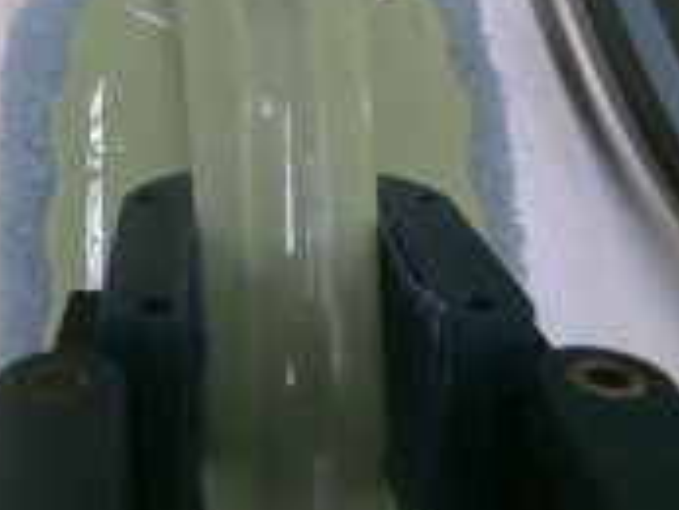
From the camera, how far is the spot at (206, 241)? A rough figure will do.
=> Estimated at 9 cm.
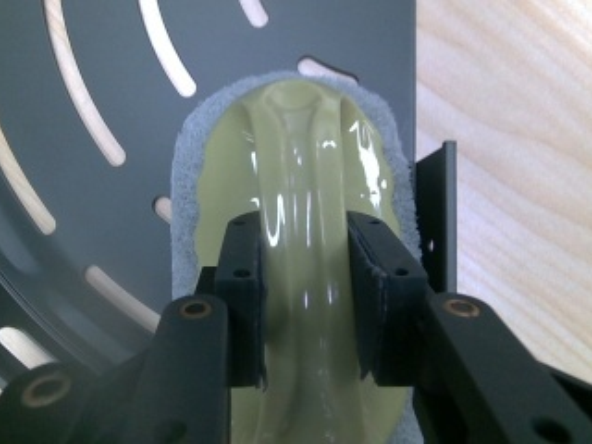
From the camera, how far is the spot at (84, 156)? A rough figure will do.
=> Estimated at 16 cm.
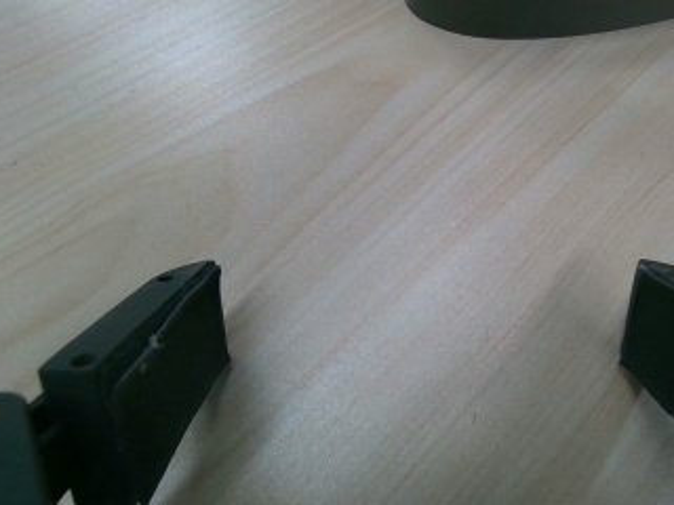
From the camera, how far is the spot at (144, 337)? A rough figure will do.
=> Estimated at 7 cm.
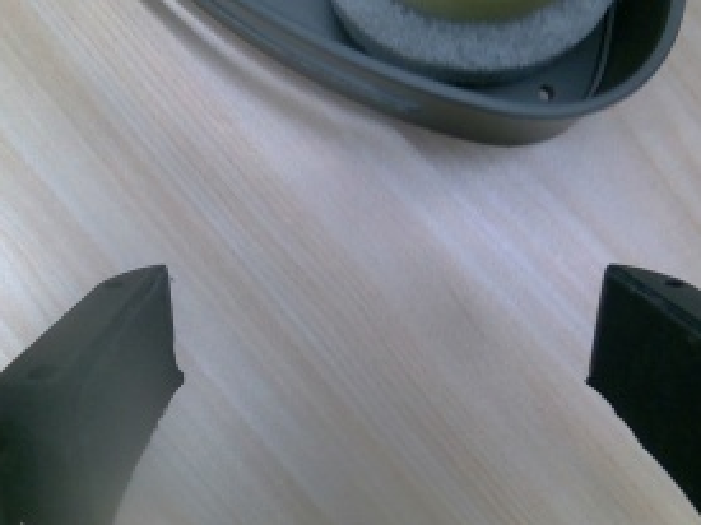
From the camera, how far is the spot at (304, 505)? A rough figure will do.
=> Estimated at 17 cm.
